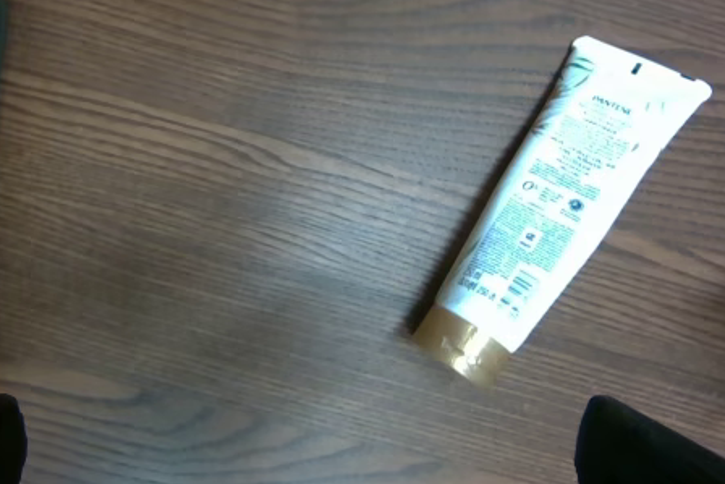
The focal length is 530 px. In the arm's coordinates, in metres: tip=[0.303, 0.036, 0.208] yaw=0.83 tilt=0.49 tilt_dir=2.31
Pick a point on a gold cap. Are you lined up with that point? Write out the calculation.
Gold cap: pixel (463, 348)
Where the gripper would land: (271, 308)
Gap right in the image ≈ 0.098 m
Gap up in the image ≈ -0.016 m
Image right, in the arm's axes = (cos(yaw), sin(yaw)) = (cos(0.83), sin(0.83)) = (0.675, 0.738)
Image up, in the arm's axes = (-sin(yaw), cos(yaw)) = (-0.738, 0.675)
Move = gap right × image right + gap up × image up = 0.098 × (0.675, 0.738) + (-0.016) × (-0.738, 0.675) = (0.078, 0.062) m
Goal = tip + move = (0.303, 0.036) + (0.078, 0.062) = (0.381, 0.098) m
Distance to move = √(0.078² + 0.062²) = 0.100 m
Lined up (within 0.02 m)? 0.100 ≥ 0.02, so no
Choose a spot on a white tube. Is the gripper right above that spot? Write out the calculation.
White tube: pixel (622, 102)
Where the gripper would land: (271, 308)
Gap right in the image ≈ 0.192 m
Gap up in the image ≈ 0.117 m
Image right, in the arm's axes = (cos(yaw), sin(yaw)) = (cos(0.83), sin(0.83)) = (0.675, 0.738)
Image up, in the arm's axes = (-sin(yaw), cos(yaw)) = (-0.738, 0.675)
Move = gap right × image right + gap up × image up = 0.192 × (0.675, 0.738) + 0.117 × (-0.738, 0.675) = (0.043, 0.221) m
Goal = tip + move = (0.303, 0.036) + (0.043, 0.221) = (0.346, 0.257) m
Distance to move = √(0.043² + 0.221²) = 0.225 m
Lined up (within 0.02 m)? 0.225 ≥ 0.02, so no
